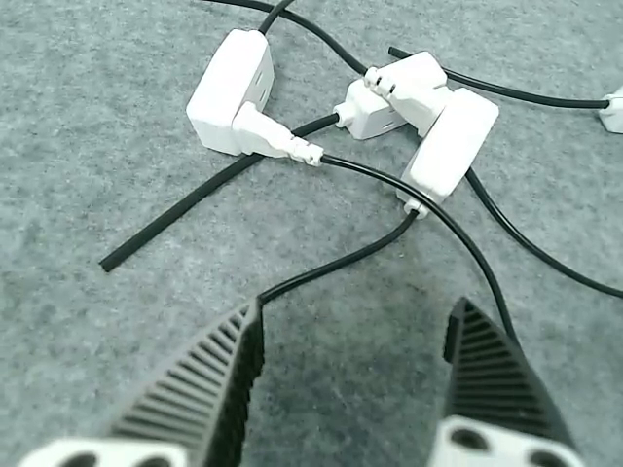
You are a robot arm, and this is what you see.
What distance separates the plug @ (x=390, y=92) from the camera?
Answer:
About 20.1 cm
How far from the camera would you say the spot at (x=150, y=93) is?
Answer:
About 21.9 cm
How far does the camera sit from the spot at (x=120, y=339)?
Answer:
About 16.1 cm
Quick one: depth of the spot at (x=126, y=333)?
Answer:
About 16.2 cm
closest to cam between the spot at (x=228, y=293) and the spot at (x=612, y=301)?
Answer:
The spot at (x=228, y=293)
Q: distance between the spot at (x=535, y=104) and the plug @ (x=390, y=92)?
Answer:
About 11.7 cm
